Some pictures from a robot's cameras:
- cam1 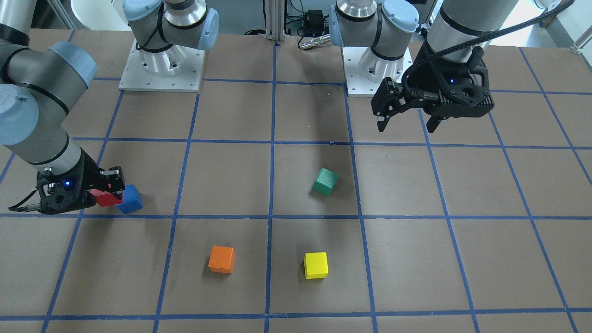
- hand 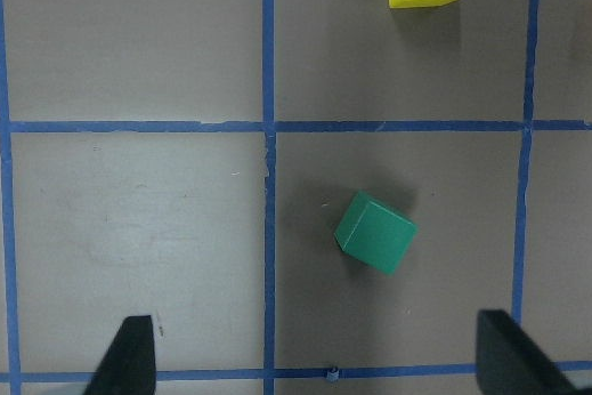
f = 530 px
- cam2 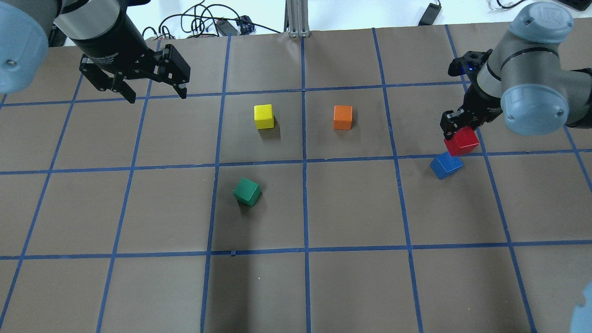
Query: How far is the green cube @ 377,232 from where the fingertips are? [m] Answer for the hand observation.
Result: 0.300 m
